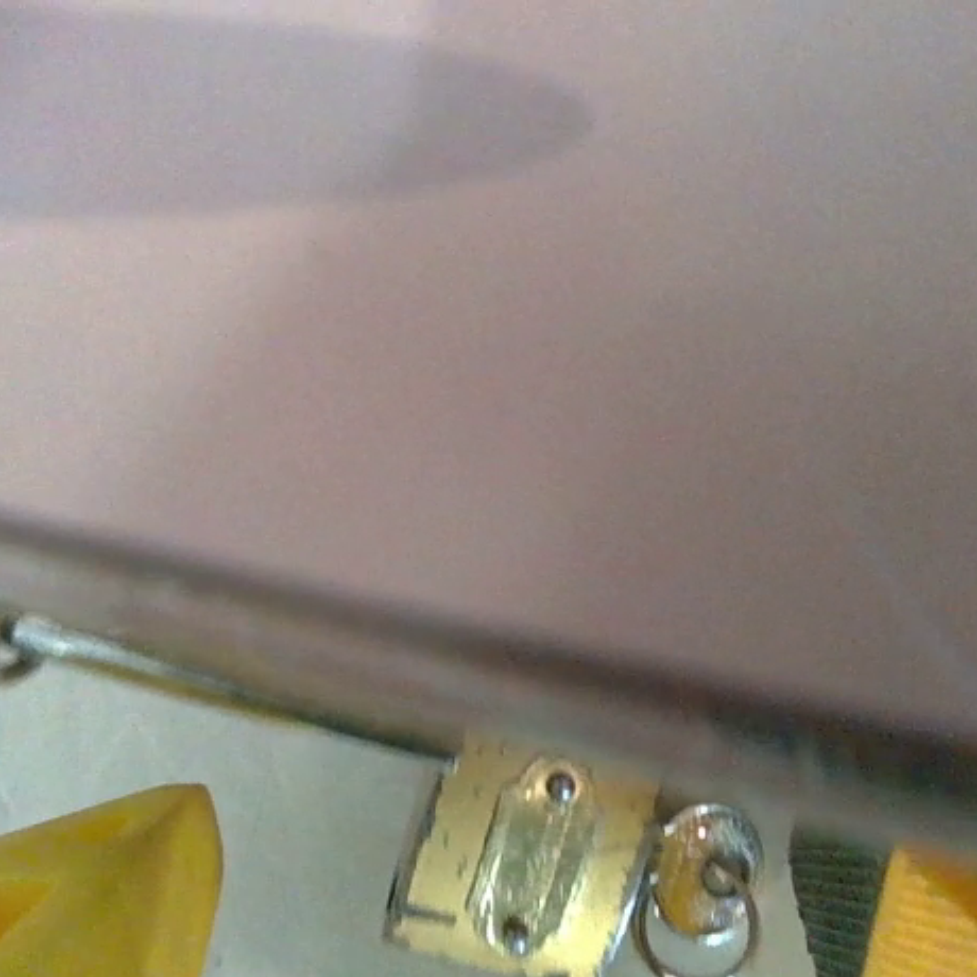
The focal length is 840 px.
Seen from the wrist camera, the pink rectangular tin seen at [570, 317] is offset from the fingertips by 0.9 centimetres to the right.
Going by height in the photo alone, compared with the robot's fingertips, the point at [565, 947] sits lower.
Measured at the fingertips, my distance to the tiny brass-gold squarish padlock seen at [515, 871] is 1.9 centimetres.
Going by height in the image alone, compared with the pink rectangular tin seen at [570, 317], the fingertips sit lower.
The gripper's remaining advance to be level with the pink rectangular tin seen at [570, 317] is 5.4 centimetres.
